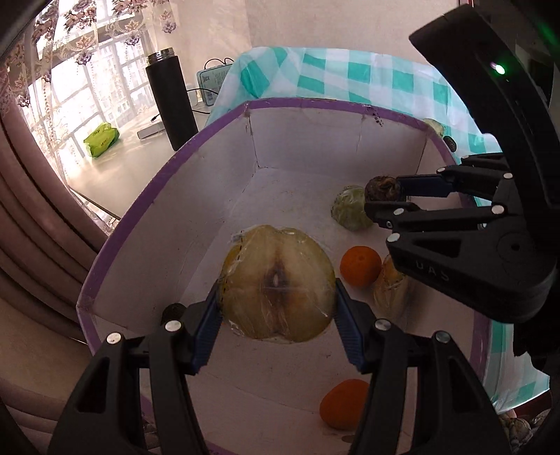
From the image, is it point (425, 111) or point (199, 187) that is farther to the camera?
point (425, 111)

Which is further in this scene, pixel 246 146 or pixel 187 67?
pixel 187 67

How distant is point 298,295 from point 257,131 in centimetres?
25.7

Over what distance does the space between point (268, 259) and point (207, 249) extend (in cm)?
17.3

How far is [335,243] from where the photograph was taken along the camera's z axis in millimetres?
243

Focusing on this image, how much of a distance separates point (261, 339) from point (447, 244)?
9.6 centimetres

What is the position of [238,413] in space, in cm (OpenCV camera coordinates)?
(-3.7, 16.7, 14.2)

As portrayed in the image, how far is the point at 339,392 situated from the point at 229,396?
100 mm

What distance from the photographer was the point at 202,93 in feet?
1.782

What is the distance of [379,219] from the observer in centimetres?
13.8

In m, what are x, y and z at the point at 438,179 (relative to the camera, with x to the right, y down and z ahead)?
(0.117, -0.038, 0.125)

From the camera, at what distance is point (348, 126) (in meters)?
0.247

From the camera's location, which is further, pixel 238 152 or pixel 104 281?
pixel 238 152

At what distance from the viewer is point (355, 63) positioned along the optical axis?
1.287 ft

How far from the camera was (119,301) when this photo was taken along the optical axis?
136mm

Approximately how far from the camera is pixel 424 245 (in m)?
0.083

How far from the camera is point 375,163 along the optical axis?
267mm

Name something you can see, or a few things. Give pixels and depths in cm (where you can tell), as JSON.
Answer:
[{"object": "wrapped green fruit", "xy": [350, 208], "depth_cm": 23.7}, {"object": "green packet", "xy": [102, 139]}, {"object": "plastic-wrapped half fruit", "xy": [277, 284], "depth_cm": 10.0}, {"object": "black flask", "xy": [172, 98], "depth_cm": 30.9}, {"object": "purple-rimmed box", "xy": [196, 140], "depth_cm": 20.4}]
